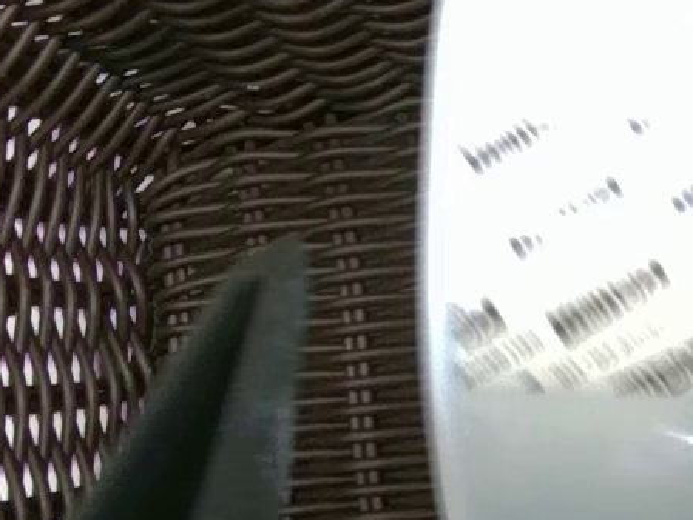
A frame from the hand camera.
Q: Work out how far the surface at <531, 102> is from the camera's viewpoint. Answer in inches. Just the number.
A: 4.4
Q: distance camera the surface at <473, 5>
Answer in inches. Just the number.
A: 4.6
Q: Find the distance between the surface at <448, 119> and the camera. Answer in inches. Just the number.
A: 4.4
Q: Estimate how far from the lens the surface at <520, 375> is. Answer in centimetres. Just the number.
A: 10.7
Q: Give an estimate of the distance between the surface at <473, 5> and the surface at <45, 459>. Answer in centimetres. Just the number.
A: 13.7
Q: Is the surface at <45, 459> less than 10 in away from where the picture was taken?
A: Yes.
